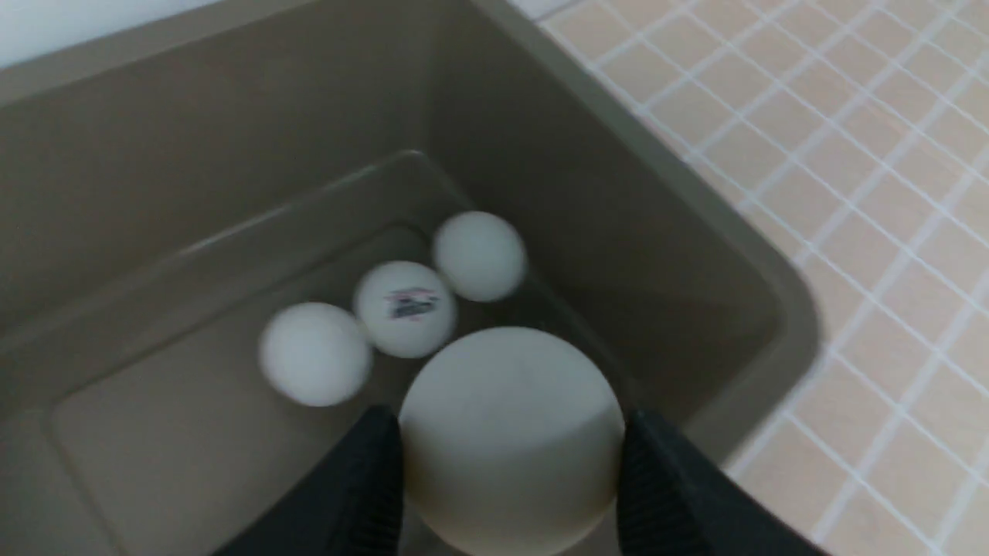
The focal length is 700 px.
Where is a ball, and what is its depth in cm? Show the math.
Location: (479, 249)
Edges: (453, 218), (509, 293)
Apparent size = √((509 - 453)² + (293 - 218)²) = 94 px
True size ≈ 4.3 cm
Depth = focal length · true size / apparent size = 700 · 4.3 / 94 = 32.0 cm
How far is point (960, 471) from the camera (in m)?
0.336
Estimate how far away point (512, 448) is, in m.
0.109
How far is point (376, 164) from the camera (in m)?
0.356
